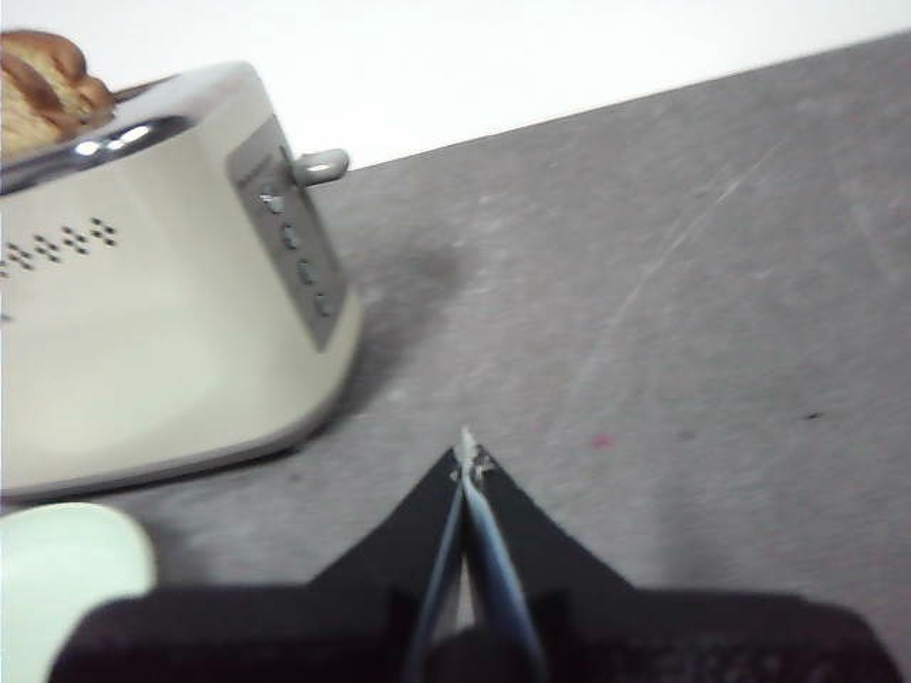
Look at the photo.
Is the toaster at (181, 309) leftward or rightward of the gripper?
Going by the photo, left.
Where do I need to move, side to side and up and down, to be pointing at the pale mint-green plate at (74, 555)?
About 0.190 metres to the left and 0.138 metres down.
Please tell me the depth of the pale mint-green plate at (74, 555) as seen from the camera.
The depth is 0.312 metres.
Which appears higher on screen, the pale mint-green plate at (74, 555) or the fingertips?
The fingertips are higher in the picture.
